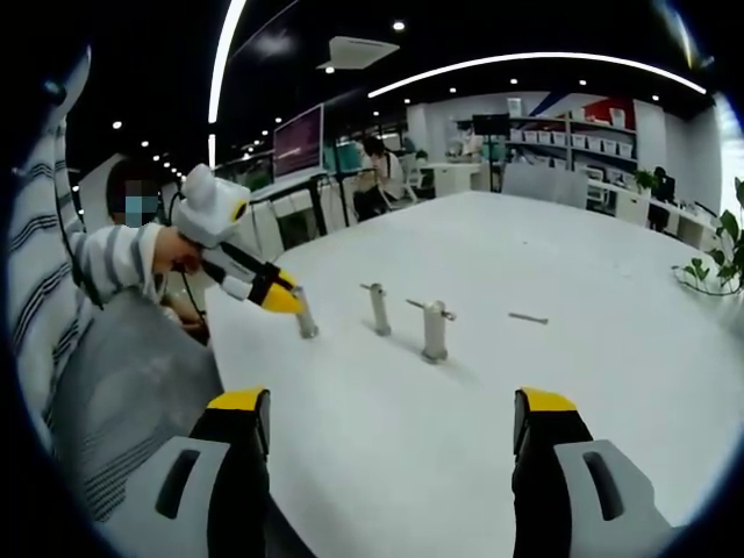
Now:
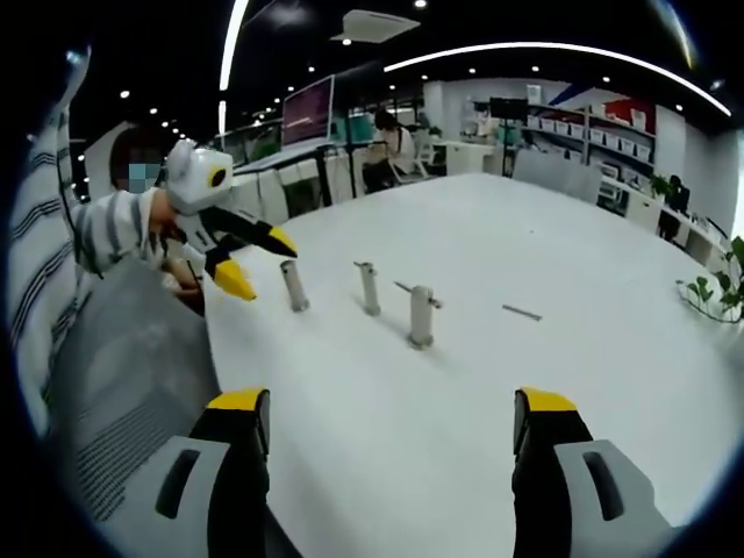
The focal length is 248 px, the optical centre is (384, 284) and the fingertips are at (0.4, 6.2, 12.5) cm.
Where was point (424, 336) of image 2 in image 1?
[439, 350]
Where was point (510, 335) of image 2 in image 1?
[519, 340]
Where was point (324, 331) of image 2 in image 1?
[336, 355]
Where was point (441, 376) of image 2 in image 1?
[455, 388]
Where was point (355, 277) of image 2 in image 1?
[364, 299]
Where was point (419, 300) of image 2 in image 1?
[431, 315]
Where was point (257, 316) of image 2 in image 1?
[266, 345]
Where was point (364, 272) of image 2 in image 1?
[373, 294]
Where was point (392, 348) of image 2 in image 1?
[405, 365]
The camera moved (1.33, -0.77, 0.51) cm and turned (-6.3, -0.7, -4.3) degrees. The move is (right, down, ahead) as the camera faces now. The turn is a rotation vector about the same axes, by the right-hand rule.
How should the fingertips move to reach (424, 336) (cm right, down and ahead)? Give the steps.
In image 1: (439, 350)
Lens distortion: small
Without the rotation = (439, 350) rotated by (6.3, 0.7, 4.3) degrees = (437, 326)
Shift in x = 437 − 424 = 13 px
Pixels from centre = 437 − 384 = 53 px
Depth = (focal length × move right − pixels from centre × move ahead) / shift = (248 × 1.33 − 53 × 0.51) / 13 = (329.84 − 27.03) / 13 = 302.81 / 13 = 23.3 cm
Right of the camera ≈ 3.9 cm
Down from the camera ≈ 5.0 cm
From the fingertips = (right, down, depth) − fingertips = (3.9, 5.0, 23.3) − (0.4, 6.2, 12.5) = (3.5, -1.2, 10.8) cm
Is that point where the fingertips would close? no
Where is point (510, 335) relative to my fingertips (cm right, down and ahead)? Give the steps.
In image 1: (519, 340)
Lens distortion: too large to triangulate
Estimated depth ≈ 24.0 cm
Right of the camera ≈ 13.8 cm
Down from the camera ≈ 5.5 cm
From the fingertips = (right, down, depth) − fingertips = (13.8, 5.5, 24.0) − (0.4, 6.2, 12.5) = (13.4, -0.7, 11.5) cm
Is that point where the fingertips would close? no
